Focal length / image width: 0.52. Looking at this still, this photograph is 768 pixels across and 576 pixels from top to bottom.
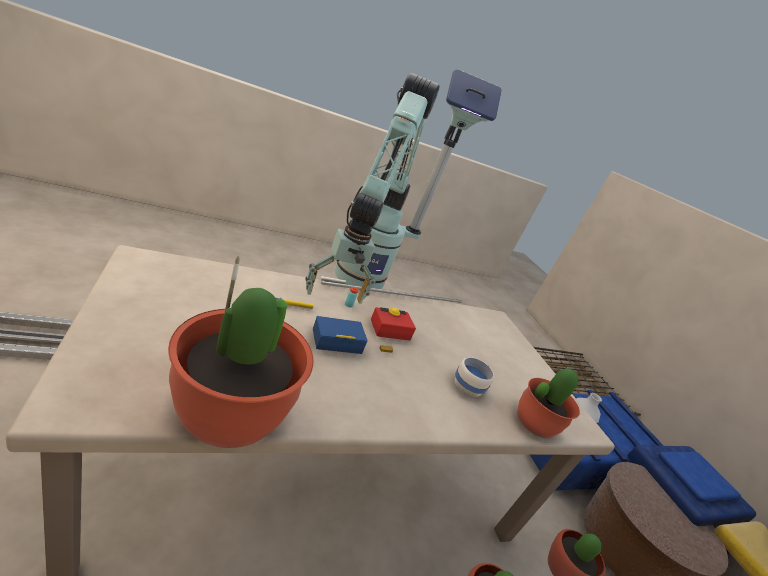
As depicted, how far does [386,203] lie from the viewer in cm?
202.6

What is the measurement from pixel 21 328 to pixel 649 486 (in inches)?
130.99

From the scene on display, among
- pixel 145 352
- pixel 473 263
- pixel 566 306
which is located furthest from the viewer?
pixel 473 263

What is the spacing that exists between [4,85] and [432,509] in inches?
154.89

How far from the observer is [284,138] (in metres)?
3.560

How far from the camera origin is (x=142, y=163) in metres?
3.388

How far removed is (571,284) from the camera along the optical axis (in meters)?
4.016

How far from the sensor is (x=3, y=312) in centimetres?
204.5

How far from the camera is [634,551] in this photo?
1932 mm

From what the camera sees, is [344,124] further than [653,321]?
Yes

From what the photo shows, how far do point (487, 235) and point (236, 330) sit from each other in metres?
4.059

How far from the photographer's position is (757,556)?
6.364 ft

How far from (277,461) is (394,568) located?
67.8cm

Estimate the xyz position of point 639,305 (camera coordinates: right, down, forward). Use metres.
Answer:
(2.077, 0.142, 3.356)

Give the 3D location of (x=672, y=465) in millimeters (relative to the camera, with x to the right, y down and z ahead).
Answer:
(1586, 976, 2269)

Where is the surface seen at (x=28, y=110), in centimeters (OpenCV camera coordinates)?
(-259.5, -129.6, 301.3)

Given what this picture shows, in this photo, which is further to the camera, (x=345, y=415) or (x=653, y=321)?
(x=653, y=321)

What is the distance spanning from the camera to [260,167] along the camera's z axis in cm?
363.9

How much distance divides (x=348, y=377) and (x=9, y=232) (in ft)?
8.693

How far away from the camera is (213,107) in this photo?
3.299 m

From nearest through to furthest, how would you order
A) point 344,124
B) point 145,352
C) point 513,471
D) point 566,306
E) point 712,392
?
1. point 145,352
2. point 513,471
3. point 712,392
4. point 344,124
5. point 566,306

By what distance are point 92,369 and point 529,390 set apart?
1370 mm

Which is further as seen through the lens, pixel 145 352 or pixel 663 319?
pixel 663 319
